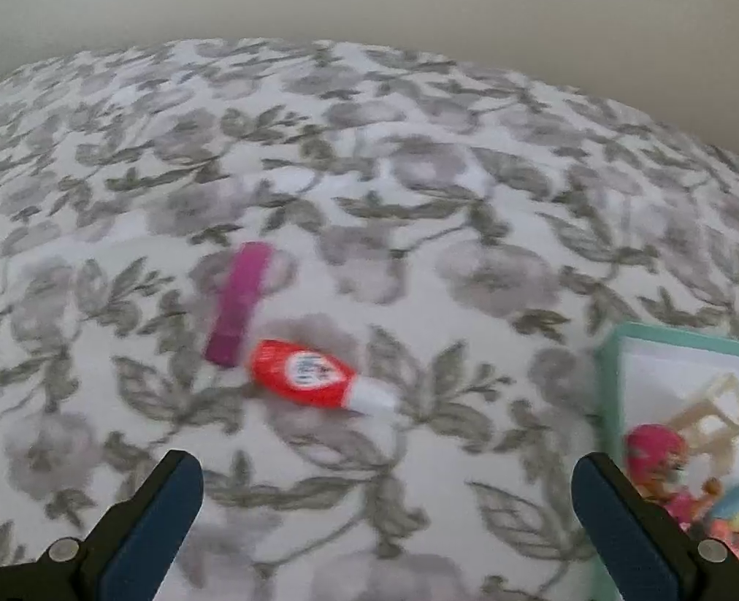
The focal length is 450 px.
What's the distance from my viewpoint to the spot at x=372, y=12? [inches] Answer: ~16.7 in
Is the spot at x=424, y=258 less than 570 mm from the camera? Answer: yes
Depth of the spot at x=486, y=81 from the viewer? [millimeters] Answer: ~398 mm
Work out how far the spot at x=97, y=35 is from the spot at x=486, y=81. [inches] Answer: ~21.9 in
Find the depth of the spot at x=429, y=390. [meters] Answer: ~0.230 m
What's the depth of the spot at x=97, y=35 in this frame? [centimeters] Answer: ~48.9 cm
